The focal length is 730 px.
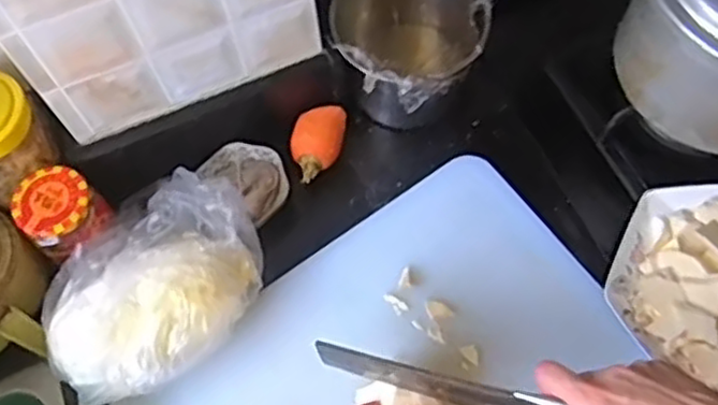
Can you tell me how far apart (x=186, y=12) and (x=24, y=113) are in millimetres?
173

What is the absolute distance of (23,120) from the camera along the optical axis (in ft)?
2.090

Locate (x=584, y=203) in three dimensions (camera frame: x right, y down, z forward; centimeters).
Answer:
(24.4, 0.1, 78.8)

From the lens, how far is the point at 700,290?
2.087 feet

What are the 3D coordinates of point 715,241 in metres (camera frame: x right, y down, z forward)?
(0.324, 0.035, 0.658)

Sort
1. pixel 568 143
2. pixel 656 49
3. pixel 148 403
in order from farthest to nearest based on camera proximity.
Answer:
pixel 568 143 > pixel 148 403 > pixel 656 49

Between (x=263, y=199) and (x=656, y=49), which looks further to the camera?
(x=263, y=199)

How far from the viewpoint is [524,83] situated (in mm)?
795

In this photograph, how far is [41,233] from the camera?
0.635 m

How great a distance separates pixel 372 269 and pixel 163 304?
197 millimetres

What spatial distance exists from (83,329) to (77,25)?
9.52 inches

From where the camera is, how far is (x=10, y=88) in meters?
0.625

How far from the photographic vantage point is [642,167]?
2.413ft

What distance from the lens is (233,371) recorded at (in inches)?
26.44

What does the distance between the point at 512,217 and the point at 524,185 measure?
1.98 inches

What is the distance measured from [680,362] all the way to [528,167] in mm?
236

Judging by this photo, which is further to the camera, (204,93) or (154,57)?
(204,93)

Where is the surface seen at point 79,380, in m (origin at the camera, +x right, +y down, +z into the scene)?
(-0.226, 0.144, 0.598)

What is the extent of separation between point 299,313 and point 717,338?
1.223ft

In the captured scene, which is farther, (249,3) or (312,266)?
(312,266)

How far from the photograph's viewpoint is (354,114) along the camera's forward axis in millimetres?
800

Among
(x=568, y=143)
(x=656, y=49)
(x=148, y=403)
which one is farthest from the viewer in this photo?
(x=568, y=143)

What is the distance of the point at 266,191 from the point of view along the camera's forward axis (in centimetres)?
72.6
